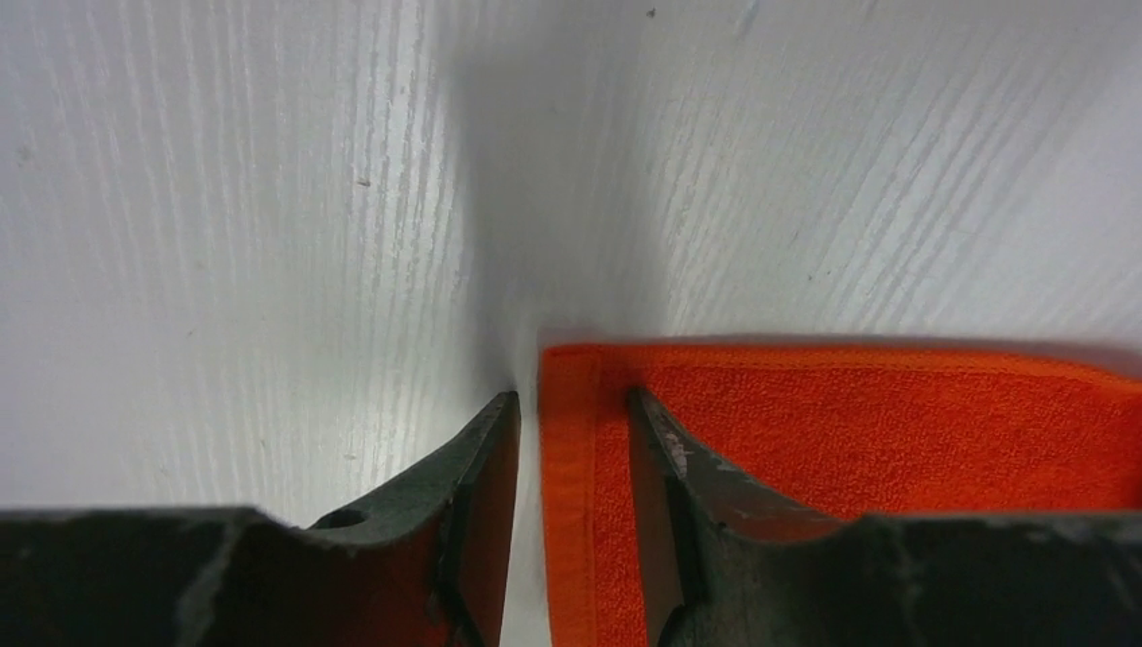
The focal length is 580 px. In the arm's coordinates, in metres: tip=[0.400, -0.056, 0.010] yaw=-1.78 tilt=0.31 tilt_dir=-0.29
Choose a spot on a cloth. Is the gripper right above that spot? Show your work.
Cloth: pixel (876, 418)
Spot straight below the gripper: (572, 398)
Error right in the picture ≈ 0.079 m
Error up in the picture ≈ -0.005 m
Picture right, in the arm's axes = (cos(yaw), sin(yaw)) = (cos(-1.78), sin(-1.78)) = (-0.208, -0.978)
Picture up, in the arm's axes = (-sin(yaw), cos(yaw)) = (0.978, -0.208)
Move = error right × picture right + error up × picture up = 0.079 × (-0.208, -0.978) + (-0.005) × (0.978, -0.208) = (-0.021, -0.076) m
Target = tip + move = (0.400, -0.056) + (-0.021, -0.076) = (0.379, -0.132) m
Distance to move = √((-0.021)² + (-0.076)²) = 0.079 m
Lined up (within 0.02 m)? 0.079 ≥ 0.02, so no
